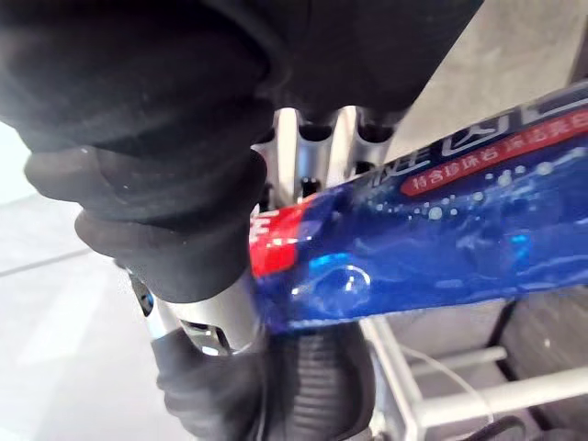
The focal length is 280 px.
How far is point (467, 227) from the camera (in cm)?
8.2
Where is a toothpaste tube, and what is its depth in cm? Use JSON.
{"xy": [474, 218], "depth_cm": 7.9}
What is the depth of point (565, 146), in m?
0.075
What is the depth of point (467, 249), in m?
0.087
